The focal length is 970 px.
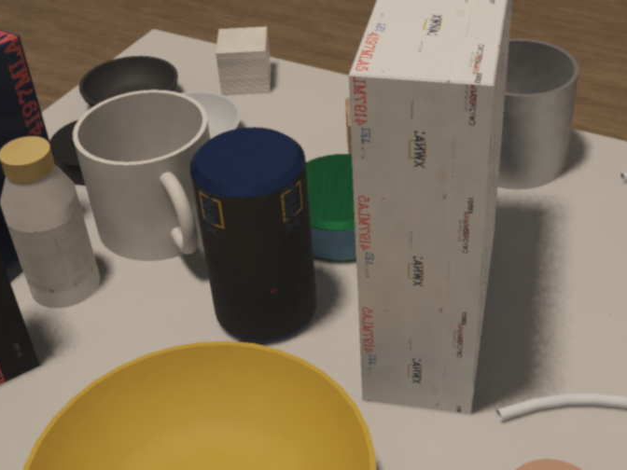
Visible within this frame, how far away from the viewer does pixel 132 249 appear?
0.668m

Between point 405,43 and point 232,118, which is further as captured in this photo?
point 232,118

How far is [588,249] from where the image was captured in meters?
0.654

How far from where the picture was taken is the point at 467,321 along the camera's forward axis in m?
0.505

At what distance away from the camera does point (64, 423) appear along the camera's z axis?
520 millimetres

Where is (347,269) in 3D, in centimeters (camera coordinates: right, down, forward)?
(2.3, 2.4, 65.3)

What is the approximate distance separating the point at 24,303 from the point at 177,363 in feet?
0.496

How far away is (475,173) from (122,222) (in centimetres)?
29.2

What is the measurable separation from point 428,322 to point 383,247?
55mm

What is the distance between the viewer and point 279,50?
2.544 metres

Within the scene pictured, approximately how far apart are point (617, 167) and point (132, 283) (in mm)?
367

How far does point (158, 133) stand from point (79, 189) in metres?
0.082

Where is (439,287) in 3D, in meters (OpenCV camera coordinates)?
(0.065, 0.027, 0.494)

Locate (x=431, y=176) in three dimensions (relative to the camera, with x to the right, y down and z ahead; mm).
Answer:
(55, -27, 450)

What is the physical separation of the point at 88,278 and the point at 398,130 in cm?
28.7

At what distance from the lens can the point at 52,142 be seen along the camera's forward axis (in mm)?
758

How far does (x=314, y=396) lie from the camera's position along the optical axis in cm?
53.2

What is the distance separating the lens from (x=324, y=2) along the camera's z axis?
2.741 metres

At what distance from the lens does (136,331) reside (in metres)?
0.621
